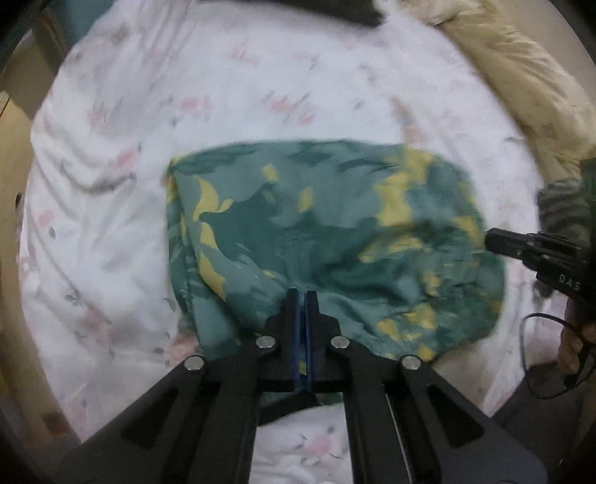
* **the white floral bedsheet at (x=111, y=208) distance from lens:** 5 inches
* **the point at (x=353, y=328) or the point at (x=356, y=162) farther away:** the point at (x=356, y=162)
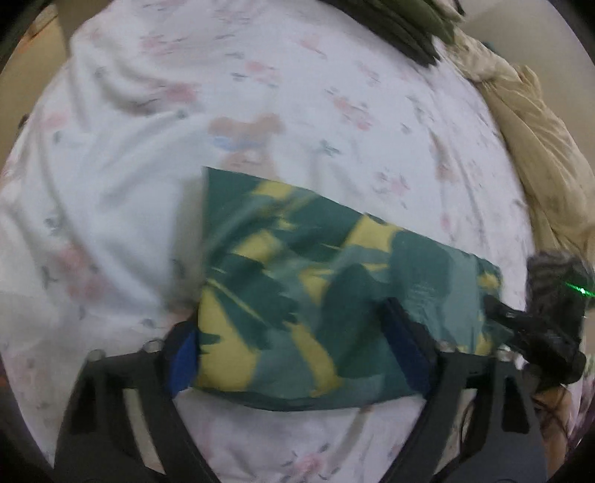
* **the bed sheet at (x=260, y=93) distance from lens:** 6 inches
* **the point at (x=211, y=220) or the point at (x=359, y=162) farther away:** the point at (x=359, y=162)
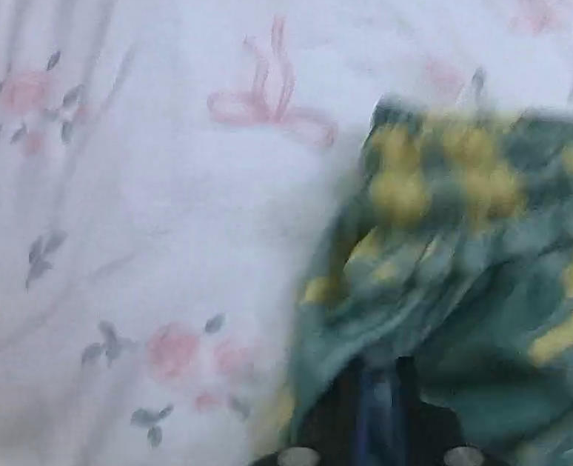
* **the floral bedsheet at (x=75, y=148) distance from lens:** 7 inches
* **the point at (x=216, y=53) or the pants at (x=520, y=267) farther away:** the point at (x=216, y=53)
